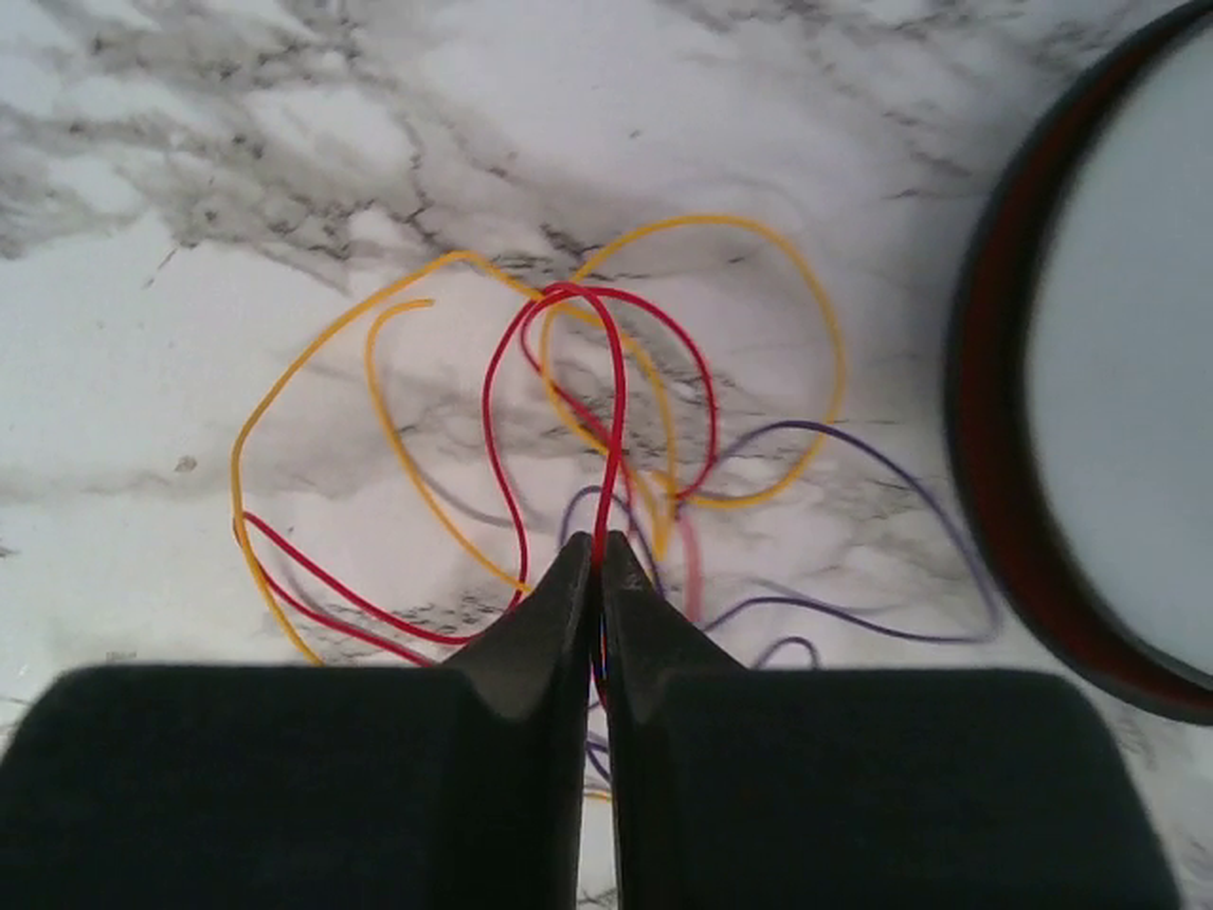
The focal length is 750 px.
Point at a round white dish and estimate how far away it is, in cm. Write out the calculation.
Pixel: (1138, 380)
Edge pixels: (1078, 80), (1078, 672)
Size in pixels = 672 − 80 = 592 px
Real size ≈ 15.7 cm
Distance = focal length × real size ÷ size in pixels = 750 × 15.7 ÷ 592 = 19.9 cm
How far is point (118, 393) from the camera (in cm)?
20.1
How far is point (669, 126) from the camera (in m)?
0.204
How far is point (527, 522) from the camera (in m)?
0.216
